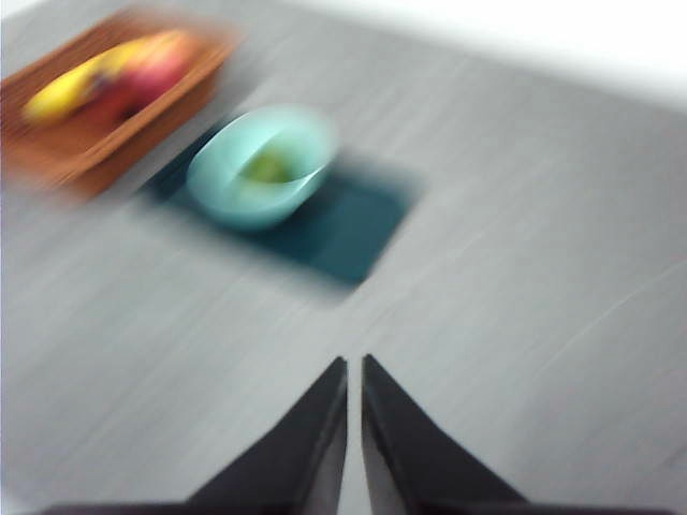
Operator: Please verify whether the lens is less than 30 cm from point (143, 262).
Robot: Nope
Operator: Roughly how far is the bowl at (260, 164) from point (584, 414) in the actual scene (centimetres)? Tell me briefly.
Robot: It's about 37.2 cm.
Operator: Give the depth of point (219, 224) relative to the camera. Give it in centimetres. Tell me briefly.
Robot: Its depth is about 49.7 cm.
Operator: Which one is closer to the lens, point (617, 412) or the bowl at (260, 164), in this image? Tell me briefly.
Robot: The closer one is point (617, 412).
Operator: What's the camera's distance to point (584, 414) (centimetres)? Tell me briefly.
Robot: Roughly 38.3 cm from the viewpoint.
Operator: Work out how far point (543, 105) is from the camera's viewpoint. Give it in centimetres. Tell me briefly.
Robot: 66.3 cm.
